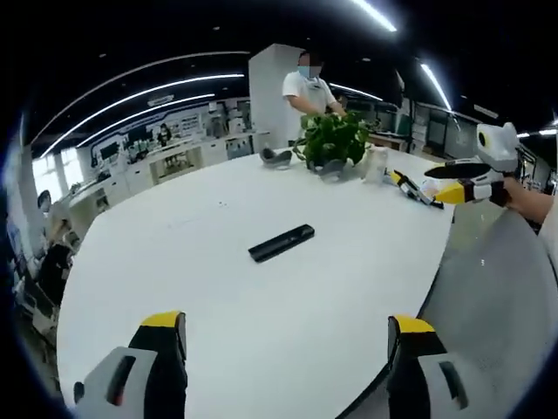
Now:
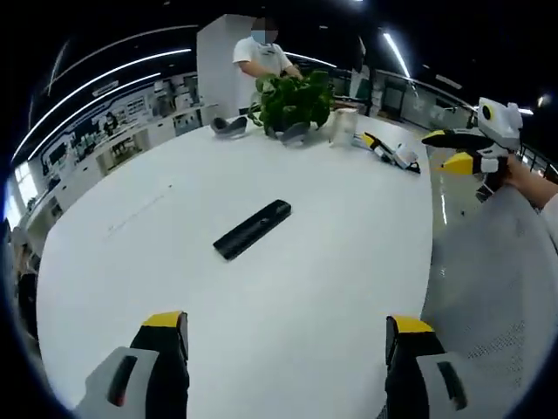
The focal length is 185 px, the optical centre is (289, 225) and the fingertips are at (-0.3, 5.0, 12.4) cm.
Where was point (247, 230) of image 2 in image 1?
[276, 243]
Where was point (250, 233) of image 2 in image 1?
[279, 246]
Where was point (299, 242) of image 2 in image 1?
[316, 257]
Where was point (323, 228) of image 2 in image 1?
[338, 248]
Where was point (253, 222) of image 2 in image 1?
[282, 238]
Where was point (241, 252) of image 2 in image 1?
[270, 258]
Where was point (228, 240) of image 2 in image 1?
[260, 248]
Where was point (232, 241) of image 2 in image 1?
[263, 249]
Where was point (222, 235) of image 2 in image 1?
[256, 245]
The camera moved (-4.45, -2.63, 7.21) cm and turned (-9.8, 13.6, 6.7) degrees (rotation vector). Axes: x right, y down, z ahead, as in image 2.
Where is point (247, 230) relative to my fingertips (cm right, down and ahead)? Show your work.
In image 1: (276, 243)
Lens distortion: too large to triangulate
Depth ≈ 28.6 cm
Right of the camera = (x − centre x) × depth / focal length = (247 − 289) × 28.6 / 185 = -6.5 cm
Down from the camera = (y − centre y) × depth / focal length = (230 − 225) × 28.6 / 185 = 0.8 cm
From the fingertips = (right, down, depth) − fingertips = (-6.5, 0.8, 28.6) − (-0.3, 5.0, 12.4) = (-6.2, -4.2, 16.2) cm
Would closing now pinch that exact spot? no
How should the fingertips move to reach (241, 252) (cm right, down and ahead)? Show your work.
In image 1: (270, 258)
Lens distortion: small
Corrected for the turn = (270, 258) rotated by (9.8, -13.6, -6.7) degrees = (227, 232)
Shift in y = 232 − 252 = -20 px
Pixels from centre = 232 − 225 = 7 px
Depth = (focal length × move down − pixels from centre × move ahead) / shift = (185 × (-2.63) − 7 × 7.21) / (-20) = (-486.55 − 50.47) / (-20) = -537.02 / (-20) = 26.9 cm
Right of the camera = (x − centre x) × depth / focal length = (241 − 289) × 26.9 / 185 = -7.0 cm
Down from the camera = (y − centre y) × depth / focal length = (252 − 225) × 26.9 / 185 = 3.9 cm
From the fingertips = (right, down, depth) − fingertips = (-7.0, 3.9, 26.9) − (-0.3, 5.0, 12.4) = (-6.7, -1.1, 14.5) cm
Would closing now pinch that exact spot? no
